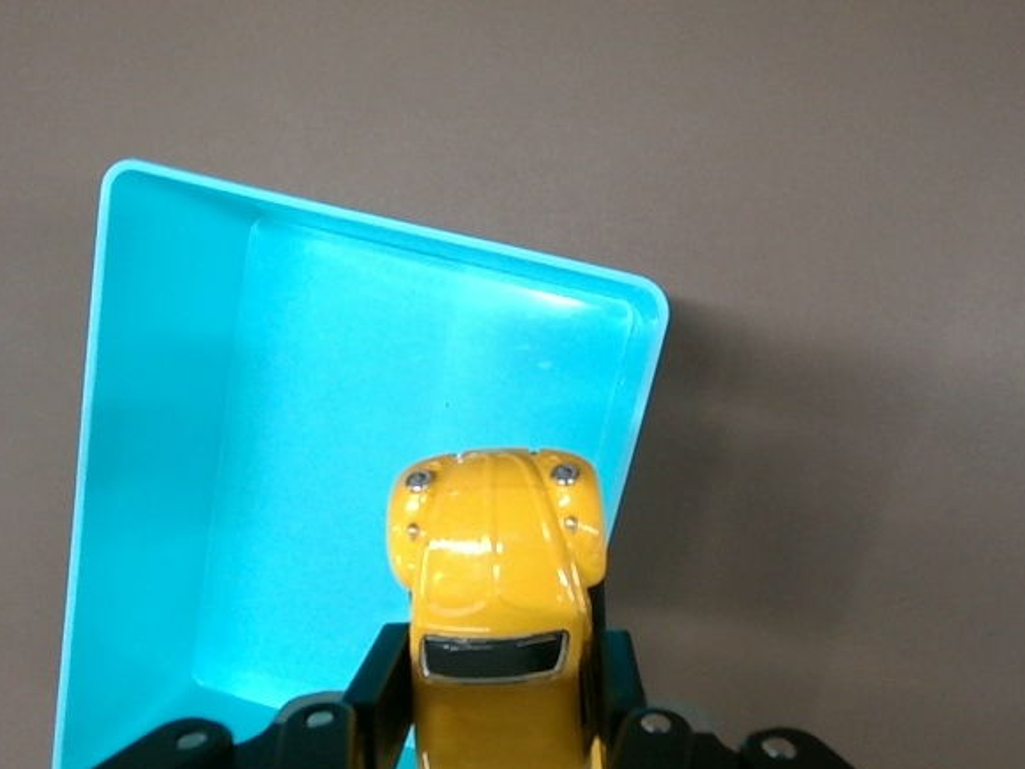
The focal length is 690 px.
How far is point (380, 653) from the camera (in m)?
0.145
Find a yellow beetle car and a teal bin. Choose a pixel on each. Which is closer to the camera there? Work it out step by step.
Yellow beetle car: pixel (497, 534), depth ≈ 14.2 cm
Teal bin: pixel (288, 349), depth ≈ 39.4 cm
Compare the depths: 14.2 < 39.4
Closer: yellow beetle car
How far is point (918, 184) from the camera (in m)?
0.342
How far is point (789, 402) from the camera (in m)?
0.369
